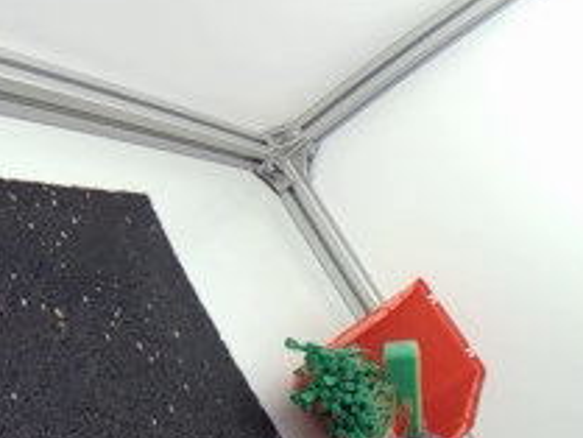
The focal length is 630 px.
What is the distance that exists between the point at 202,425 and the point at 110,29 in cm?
36.2

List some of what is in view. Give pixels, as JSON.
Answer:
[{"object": "red box", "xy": [436, 361]}]

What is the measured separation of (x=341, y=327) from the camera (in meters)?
0.799

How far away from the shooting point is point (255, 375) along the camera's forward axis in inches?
22.41

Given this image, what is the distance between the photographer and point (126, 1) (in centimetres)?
54.4

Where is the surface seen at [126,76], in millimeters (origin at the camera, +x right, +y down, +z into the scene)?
(-174, -148, 635)

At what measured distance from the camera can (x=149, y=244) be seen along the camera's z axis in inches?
21.39

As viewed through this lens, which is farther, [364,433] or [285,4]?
[285,4]

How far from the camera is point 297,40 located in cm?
74.6

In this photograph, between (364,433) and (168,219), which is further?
(168,219)

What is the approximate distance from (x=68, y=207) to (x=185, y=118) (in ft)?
0.890

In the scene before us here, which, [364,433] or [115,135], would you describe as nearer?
[364,433]

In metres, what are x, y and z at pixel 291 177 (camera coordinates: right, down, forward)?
(-0.001, -0.060, 0.912)

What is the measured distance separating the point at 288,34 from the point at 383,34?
171 mm

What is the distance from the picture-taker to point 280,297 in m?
0.719

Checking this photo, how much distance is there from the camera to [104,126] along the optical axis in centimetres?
61.5

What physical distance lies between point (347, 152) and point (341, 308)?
23.3 centimetres

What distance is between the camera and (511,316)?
0.809 metres
